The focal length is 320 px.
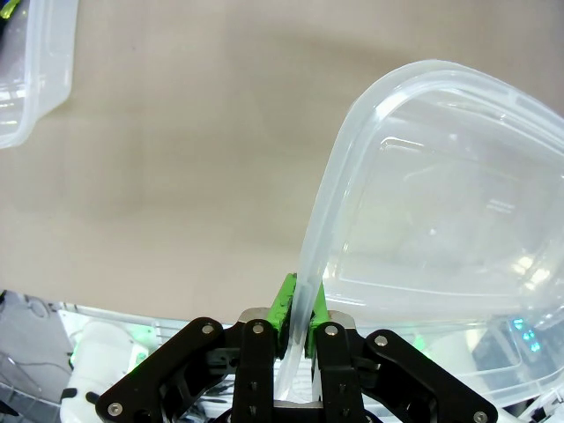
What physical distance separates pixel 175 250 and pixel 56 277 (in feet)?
0.650

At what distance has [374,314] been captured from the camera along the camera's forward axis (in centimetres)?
23.7

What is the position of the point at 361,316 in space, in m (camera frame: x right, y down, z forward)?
(0.062, 0.078, 0.236)

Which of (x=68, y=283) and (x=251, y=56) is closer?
(x=251, y=56)

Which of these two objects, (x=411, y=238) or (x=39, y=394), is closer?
(x=411, y=238)

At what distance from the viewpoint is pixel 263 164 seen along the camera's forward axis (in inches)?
12.40

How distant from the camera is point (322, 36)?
260mm

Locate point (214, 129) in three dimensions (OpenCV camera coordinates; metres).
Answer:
(-0.065, -0.084, 0.295)

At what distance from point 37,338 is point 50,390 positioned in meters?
0.790

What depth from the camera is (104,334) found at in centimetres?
56.9

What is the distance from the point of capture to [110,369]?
520 millimetres

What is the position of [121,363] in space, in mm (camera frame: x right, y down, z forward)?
(-328, 300, 547)

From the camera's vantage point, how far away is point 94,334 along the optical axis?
0.563m

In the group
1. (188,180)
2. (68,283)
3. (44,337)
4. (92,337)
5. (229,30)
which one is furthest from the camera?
(44,337)

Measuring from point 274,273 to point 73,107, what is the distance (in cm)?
29.6

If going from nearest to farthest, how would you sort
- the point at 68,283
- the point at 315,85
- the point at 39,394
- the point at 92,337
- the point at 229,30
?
the point at 229,30 < the point at 315,85 < the point at 68,283 < the point at 92,337 < the point at 39,394

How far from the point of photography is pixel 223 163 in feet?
1.021

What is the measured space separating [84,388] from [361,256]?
565mm

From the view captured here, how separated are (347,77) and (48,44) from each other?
30.5cm

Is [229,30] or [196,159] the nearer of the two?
[229,30]

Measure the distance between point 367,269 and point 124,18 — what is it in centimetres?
30.9

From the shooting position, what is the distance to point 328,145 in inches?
12.22

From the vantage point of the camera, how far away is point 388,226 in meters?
0.215
